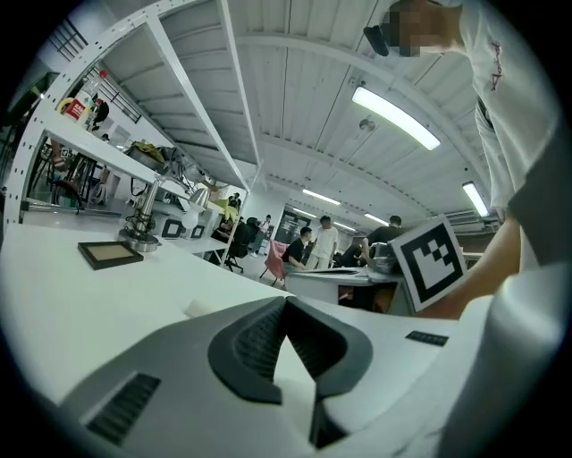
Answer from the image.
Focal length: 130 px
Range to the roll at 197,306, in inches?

9 inches

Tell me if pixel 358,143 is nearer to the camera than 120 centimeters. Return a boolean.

false

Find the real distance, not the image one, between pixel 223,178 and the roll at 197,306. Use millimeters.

1670 millimeters

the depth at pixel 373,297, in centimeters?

10 centimeters

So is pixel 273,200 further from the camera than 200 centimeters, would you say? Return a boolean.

true

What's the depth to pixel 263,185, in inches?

169 inches

